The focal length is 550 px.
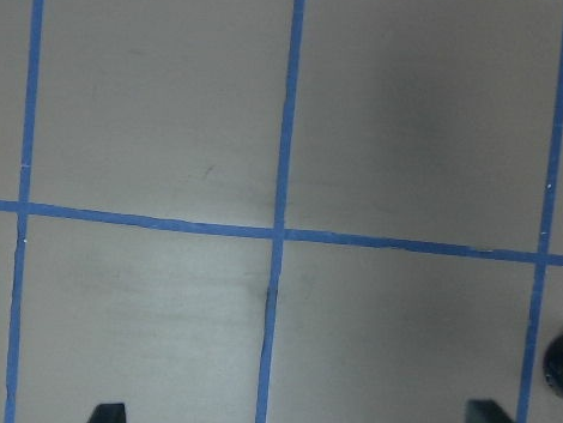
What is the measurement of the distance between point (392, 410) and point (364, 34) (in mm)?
348

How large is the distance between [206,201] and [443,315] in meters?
0.243

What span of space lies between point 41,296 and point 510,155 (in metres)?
0.454

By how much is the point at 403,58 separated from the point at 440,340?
26.2cm

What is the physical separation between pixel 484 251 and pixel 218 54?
30.2cm

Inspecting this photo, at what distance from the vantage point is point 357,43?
50.6cm

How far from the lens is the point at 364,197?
0.514 m

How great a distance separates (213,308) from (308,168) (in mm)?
158

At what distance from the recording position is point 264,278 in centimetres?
51.6

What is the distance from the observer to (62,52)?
501mm

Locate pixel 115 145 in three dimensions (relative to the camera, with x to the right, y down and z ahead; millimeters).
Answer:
(-154, -61, 507)

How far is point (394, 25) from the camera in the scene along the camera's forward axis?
1.657 ft

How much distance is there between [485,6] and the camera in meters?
0.505

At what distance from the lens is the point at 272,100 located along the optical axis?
19.97 inches

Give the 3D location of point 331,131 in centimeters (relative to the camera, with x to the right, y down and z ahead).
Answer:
(4.5, -7.3, 51.0)

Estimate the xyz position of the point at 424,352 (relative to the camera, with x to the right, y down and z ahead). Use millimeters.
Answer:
(133, 131, 523)

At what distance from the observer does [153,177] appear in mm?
510

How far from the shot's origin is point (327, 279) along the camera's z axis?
0.517m
